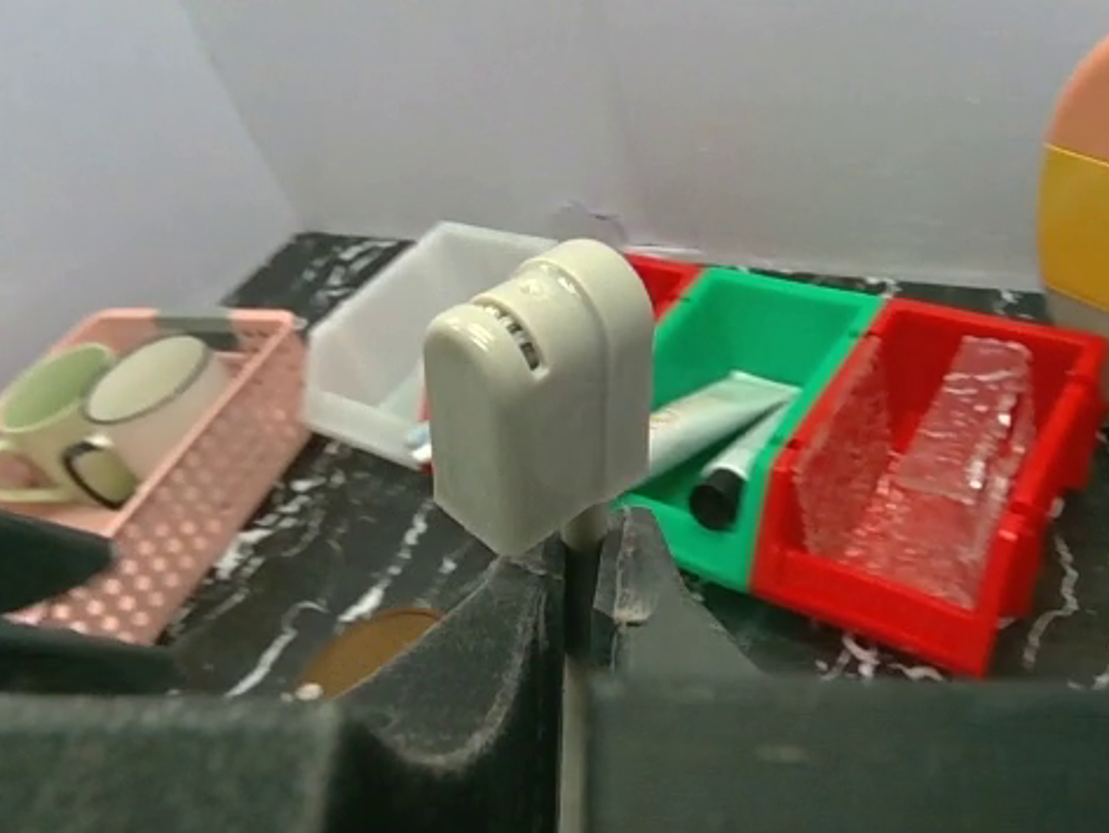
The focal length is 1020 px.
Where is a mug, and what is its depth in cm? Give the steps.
Location: (38, 411)
Edge pixels: (29, 368), (52, 502)
Span in pixels = √((52 − 29)² + (502 − 368)²) = 136 px
Real span ≈ 9.8 cm
Depth = focal length × real span / span in pixels = 1020 × 9.8 / 136 = 73.5 cm
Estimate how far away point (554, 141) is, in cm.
79.7
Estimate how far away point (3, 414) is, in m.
0.70
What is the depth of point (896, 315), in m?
0.56
